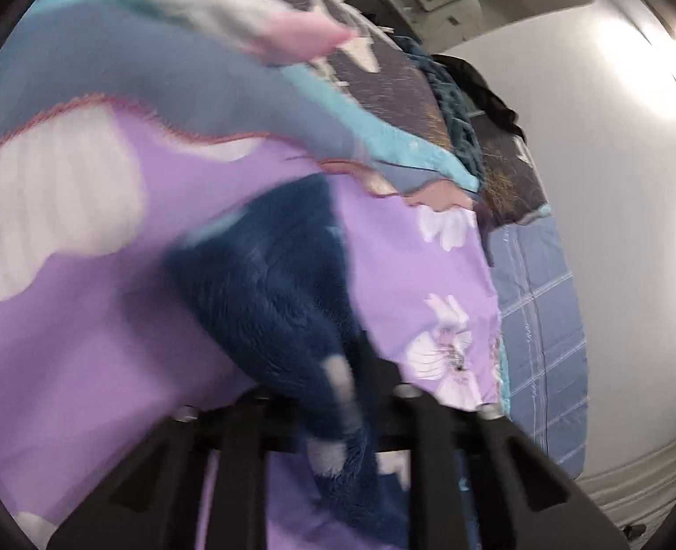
Query: What distance is there between point column 384, row 73 and point column 418, row 367?
A) 0.447 m B) 0.873 m
Result: A
Query: From where this photo was taken, how far away is point column 418, row 167?
A) 0.655 m B) 0.359 m
Result: B
Query: How far off is point column 388, row 190 from point column 418, row 167?
A) 0.135 m B) 0.064 m C) 0.093 m
Result: A
Query: Please report the distance between the lens and point column 388, row 190.
A) 0.263 m B) 0.381 m
Result: A
Query: How far from the camera would you say point column 385, row 120 is?
A) 0.154 m B) 1.436 m C) 0.682 m D) 0.324 m
Result: D
Query: Report the depth value at point column 434, row 221.
A) 0.129 m B) 0.372 m C) 0.219 m
Result: B
Query: How much distance separates the camera from point column 384, row 73?
A) 0.365 m B) 0.216 m
Result: A
Query: How far into the scene is point column 502, row 143, counting from the camera?
A) 0.413 m B) 0.879 m
Result: B
